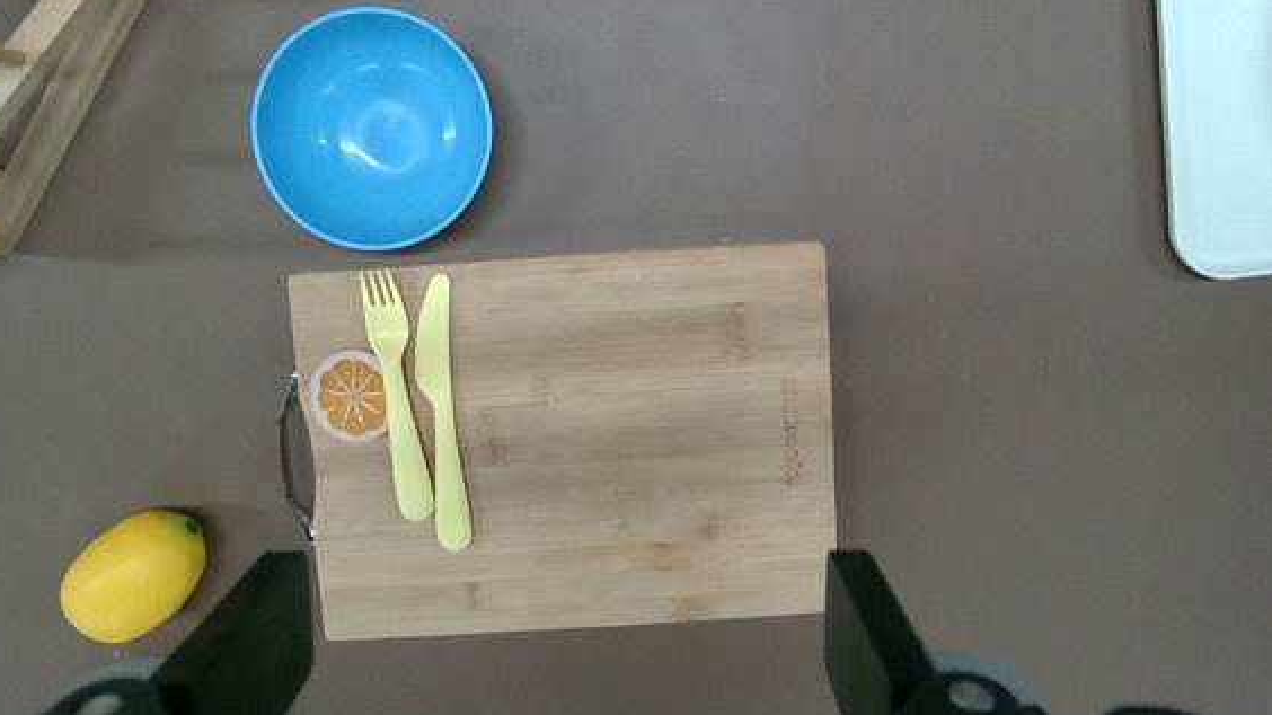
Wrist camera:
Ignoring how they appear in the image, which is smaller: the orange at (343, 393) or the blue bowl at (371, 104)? the orange
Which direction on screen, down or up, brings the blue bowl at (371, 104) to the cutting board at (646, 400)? down
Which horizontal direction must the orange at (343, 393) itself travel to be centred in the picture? right
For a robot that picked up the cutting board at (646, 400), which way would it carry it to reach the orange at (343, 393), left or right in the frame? left
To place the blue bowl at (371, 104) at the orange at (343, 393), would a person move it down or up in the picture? down
